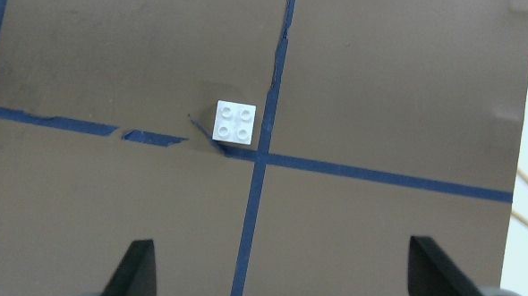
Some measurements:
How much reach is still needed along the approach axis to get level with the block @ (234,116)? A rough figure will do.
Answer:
7 in
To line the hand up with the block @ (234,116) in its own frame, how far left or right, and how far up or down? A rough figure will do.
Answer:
left by 1 in, then up by 1 in
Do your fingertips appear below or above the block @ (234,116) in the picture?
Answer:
below
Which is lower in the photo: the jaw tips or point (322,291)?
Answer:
point (322,291)
